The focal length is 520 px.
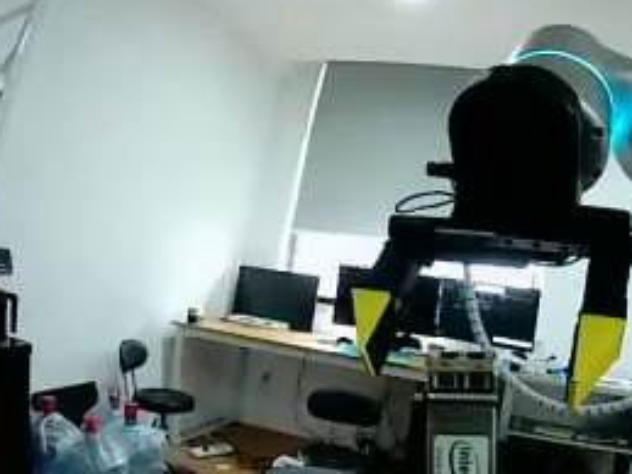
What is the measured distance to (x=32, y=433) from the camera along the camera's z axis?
1653mm

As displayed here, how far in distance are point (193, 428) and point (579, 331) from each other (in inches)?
127.08

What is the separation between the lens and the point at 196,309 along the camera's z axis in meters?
3.171

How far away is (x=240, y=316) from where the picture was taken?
3481mm

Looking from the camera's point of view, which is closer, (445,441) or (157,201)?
(445,441)

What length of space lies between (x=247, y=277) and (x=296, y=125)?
111.4cm

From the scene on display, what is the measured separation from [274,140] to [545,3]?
2110 millimetres

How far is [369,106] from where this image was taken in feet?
11.304

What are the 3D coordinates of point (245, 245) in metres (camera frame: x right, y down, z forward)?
(-0.501, 0.047, 3.618)

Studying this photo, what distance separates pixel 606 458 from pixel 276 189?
2.747 m

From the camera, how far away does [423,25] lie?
108.77 inches

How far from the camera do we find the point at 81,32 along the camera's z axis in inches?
82.20

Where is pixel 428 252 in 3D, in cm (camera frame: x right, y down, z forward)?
(6.4, 0.9, 29.0)

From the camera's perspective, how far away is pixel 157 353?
2835 millimetres

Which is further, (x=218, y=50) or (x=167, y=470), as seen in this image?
(x=218, y=50)

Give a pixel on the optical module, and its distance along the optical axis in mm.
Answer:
(459, 460), 95 mm

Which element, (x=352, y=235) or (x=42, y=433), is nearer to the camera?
(x=42, y=433)

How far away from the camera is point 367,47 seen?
321.5 centimetres
